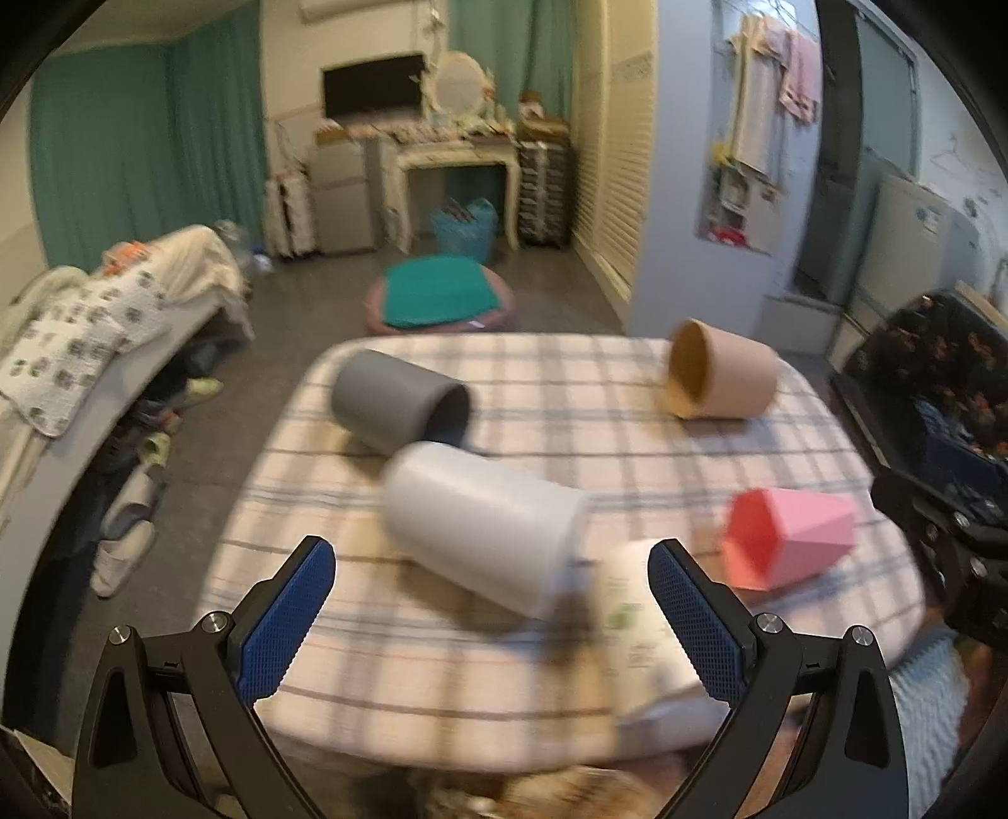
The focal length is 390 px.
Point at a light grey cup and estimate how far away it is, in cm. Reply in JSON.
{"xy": [394, 402], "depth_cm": 24.8}
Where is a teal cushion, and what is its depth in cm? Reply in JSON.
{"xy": [428, 291], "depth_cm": 63.2}
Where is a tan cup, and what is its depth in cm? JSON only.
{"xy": [722, 373], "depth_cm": 26.5}
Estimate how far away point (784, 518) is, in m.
0.169
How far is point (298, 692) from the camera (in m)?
0.162
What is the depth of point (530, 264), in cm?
206.2
